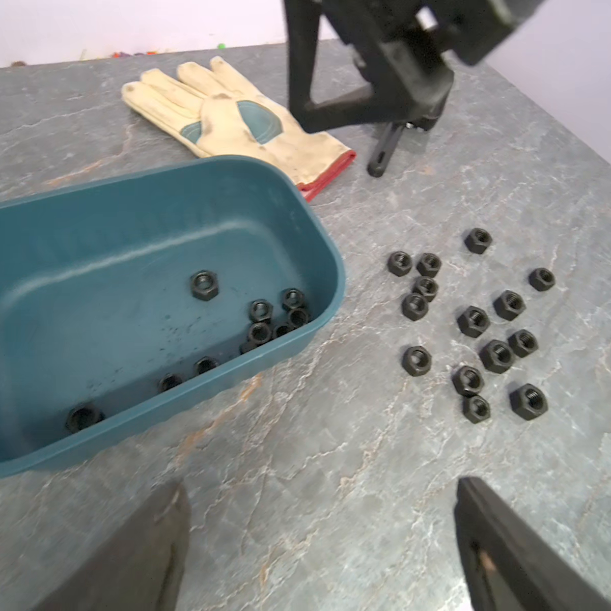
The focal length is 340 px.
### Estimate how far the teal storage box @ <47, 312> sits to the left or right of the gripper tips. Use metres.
left: 0.201 m

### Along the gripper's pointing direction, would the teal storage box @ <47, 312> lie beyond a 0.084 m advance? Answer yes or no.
yes

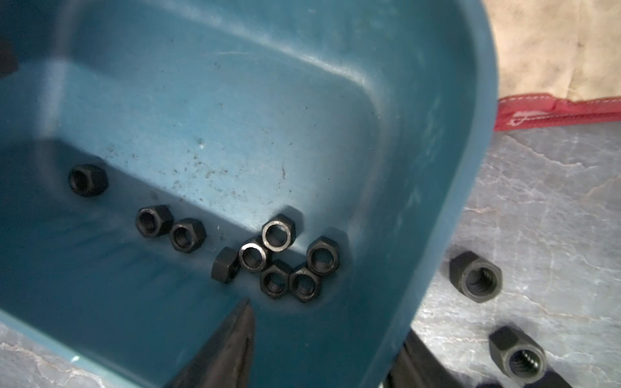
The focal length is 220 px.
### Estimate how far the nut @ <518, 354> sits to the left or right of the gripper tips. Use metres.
right: 0.114 m

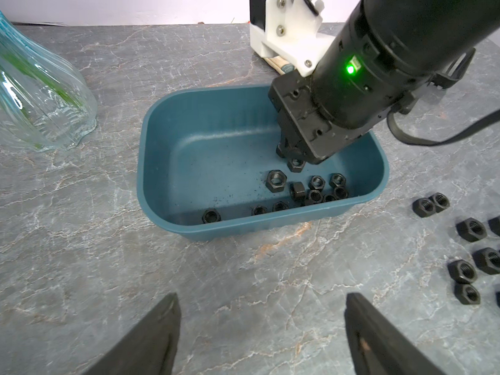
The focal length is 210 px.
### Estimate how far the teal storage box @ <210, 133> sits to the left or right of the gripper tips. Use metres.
left: 0.068 m

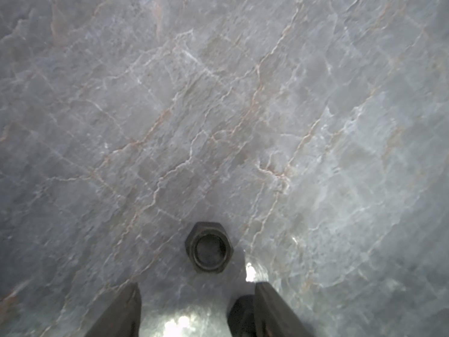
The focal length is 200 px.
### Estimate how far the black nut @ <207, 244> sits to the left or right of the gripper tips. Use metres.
right: 0.007 m

